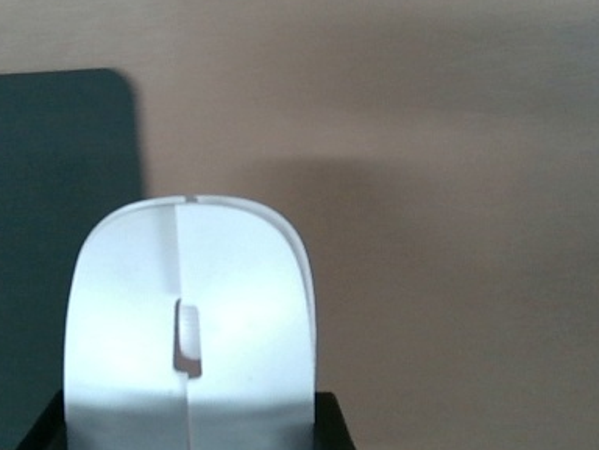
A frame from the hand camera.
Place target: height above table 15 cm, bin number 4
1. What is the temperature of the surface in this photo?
I can't tell from a photo.
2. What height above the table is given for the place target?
The given height above the table is 15 cm.
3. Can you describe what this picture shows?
A white computer mouse sits between dark gripper fingers at the bottom of the view, above a brownish surface with a dark, round-cornered flat object on the left.
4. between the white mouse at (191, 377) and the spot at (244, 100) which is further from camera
The spot at (244, 100).
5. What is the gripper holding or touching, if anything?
The gripper appears to be holding a white computer mouse between its black fingers.
